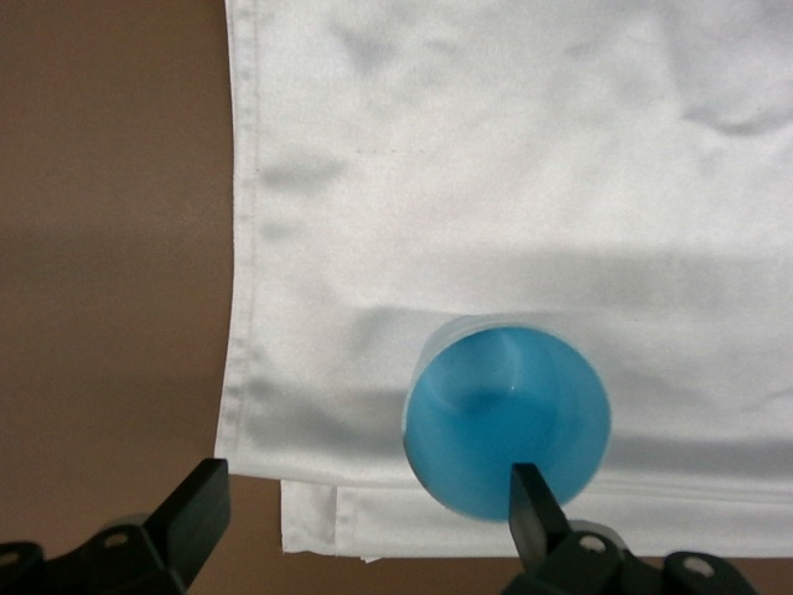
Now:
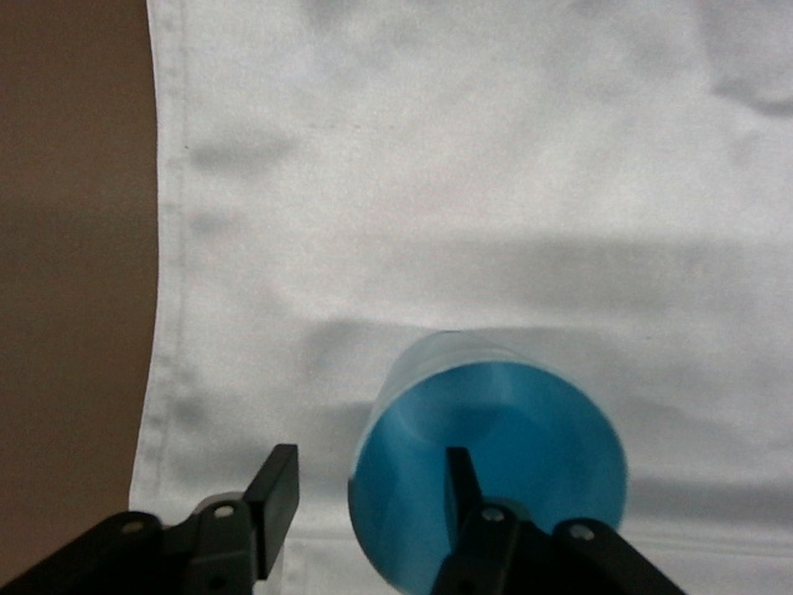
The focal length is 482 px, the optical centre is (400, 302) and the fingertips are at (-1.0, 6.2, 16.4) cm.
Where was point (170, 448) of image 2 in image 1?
[245, 412]
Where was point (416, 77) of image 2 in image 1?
[441, 111]
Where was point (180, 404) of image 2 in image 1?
[252, 378]
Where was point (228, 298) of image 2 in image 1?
[290, 290]
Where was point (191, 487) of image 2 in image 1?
[263, 444]
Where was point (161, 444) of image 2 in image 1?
[239, 409]
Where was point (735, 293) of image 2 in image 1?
[707, 281]
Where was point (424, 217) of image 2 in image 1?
[448, 223]
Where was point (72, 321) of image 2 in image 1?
[163, 313]
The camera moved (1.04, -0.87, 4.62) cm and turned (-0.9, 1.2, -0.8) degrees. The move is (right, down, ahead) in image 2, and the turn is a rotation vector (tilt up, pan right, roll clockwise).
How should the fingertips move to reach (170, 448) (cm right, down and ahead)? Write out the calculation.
Match in image 1: (245, 412)
Lens distortion: small
With the camera's turn undone = (245, 412) rotated by (0.9, -1.2, 0.8) degrees = (233, 403)
Disparity in x = 233 − 170 = 63 px
Pixels from centre = 233 − 400 = -167 px
Depth = (focal length × move right − pixels from centre × move ahead) ÷ disparity = (482 × 1.04 − (-167) × 4.62) ÷ 63 = (501.28 − (-771.54)) ÷ 63 = 1272.82 ÷ 63 = 20.2 cm
Right of the camera = (x − centre x) × depth ÷ focal length = (170 − 400) × 20.2 ÷ 482 = -9.6 cm
Down from the camera = (y − centre y) × depth ÷ focal length = (448 − 302) × 20.2 ÷ 482 = 6.1 cm
Offset = (right, down, depth) − fingertips = (-9.6, 6.1, 20.2) − (-1.0, 6.2, 16.4) = (-8.6, -0.1, 3.8) cm
Would closing now pinch that exact spot? no
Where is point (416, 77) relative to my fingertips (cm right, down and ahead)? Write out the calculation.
Match in image 1: (441, 111)
Lens distortion: small
With the camera's turn undone = (441, 111) rotated by (0.9, -1.2, 0.8) degrees = (434, 103)
Disparity in y = 103 − 77 = 26 px
Pixels from centre = 103 − 302 = -199 px
Depth = (focal length × move down − pixels from centre × move ahead) ÷ disparity = (482 × (-0.87) − (-199) × 4.62) ÷ 26 = (-419.34 − (-919.38)) ÷ 26 = 500.04 ÷ 26 = 19.2 cm
Right of the camera = (x − centre x) × depth ÷ focal length = (416 − 400) × 19.2 ÷ 482 = 0.6 cm
Down from the camera = (y − centre y) × depth ÷ focal length = (77 − 302) × 19.2 ÷ 482 = -9.0 cm
Offset = (right, down, depth) − fingertips = (0.6, -9.0, 19.2) − (-1.0, 6.2, 16.4) = (1.6, -15.2, 2.8) cm
Would closing now pinch that exact spot? no
